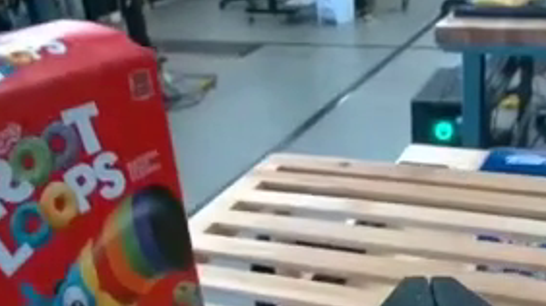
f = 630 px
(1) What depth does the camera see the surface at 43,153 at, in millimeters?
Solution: 154mm
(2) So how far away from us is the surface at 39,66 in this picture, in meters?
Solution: 0.155m
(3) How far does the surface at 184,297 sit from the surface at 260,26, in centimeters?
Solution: 555.8cm
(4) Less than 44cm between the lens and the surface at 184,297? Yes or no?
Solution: yes
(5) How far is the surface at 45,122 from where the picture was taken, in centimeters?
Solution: 15.4cm
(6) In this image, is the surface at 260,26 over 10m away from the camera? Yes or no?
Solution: no
